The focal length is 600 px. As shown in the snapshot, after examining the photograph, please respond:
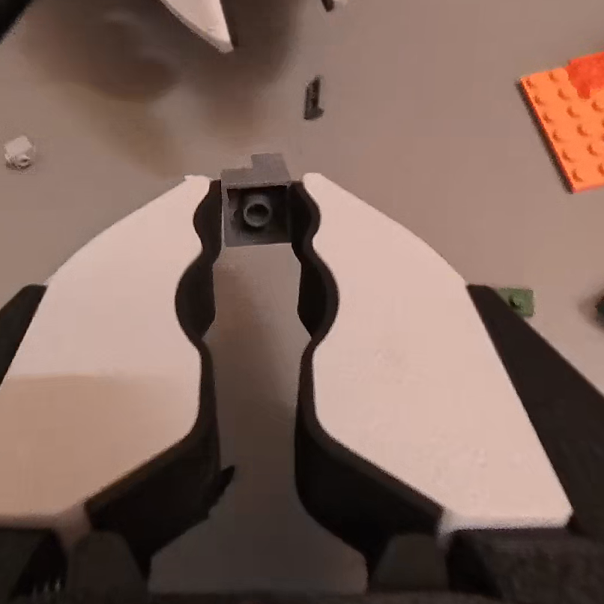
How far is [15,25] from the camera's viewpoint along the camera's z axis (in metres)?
0.27

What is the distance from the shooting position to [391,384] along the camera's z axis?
0.08 m

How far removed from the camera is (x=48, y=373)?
0.08 meters

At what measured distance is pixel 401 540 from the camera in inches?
2.55

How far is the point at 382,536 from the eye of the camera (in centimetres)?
7.5

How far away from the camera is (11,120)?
24.7 cm

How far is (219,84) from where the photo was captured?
0.778 feet

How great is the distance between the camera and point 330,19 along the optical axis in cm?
24.1

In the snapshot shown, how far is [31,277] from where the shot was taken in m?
0.22
